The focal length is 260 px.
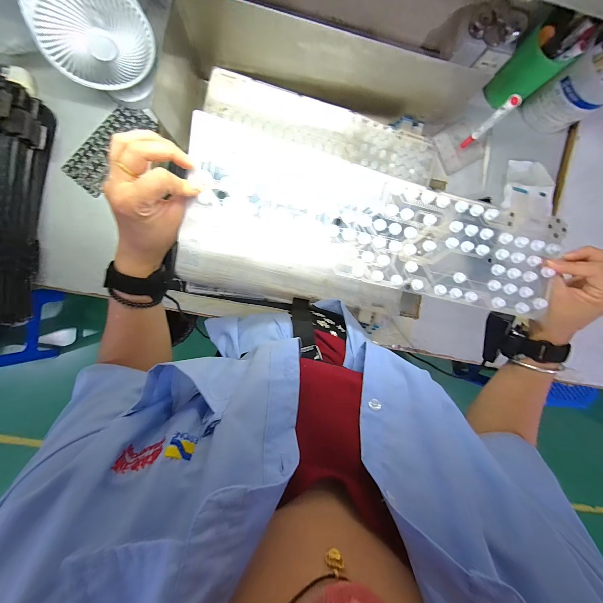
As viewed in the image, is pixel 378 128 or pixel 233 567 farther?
pixel 378 128

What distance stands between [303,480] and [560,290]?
1.164ft

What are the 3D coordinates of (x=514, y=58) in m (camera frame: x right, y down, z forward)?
(0.395, -0.451, 0.486)

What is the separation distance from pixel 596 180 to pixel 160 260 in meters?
0.949

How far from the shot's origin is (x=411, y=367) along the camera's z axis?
0.267m

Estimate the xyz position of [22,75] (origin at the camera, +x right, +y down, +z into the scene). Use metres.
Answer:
(-0.481, -0.389, 0.452)

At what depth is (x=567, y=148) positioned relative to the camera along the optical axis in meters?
0.578

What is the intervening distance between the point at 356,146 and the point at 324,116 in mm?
82

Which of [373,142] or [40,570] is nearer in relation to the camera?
[40,570]

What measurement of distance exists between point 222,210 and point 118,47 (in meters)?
0.351

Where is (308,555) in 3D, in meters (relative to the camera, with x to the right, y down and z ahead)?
(0.004, 0.158, 0.163)

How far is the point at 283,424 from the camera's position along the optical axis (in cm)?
21.8

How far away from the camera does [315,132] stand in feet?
1.572

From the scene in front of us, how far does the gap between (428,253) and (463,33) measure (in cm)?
48.5

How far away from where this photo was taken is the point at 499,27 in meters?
0.454

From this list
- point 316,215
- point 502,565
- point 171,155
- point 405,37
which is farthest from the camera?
point 405,37

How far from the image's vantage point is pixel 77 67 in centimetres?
38.7

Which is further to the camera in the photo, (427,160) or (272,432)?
(427,160)

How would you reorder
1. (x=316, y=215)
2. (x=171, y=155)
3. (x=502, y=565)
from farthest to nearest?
(x=316, y=215)
(x=171, y=155)
(x=502, y=565)

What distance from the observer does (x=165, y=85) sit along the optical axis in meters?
0.374

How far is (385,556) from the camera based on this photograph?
6.72 inches

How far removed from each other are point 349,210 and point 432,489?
0.871 ft

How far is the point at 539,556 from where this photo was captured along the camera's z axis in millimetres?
168
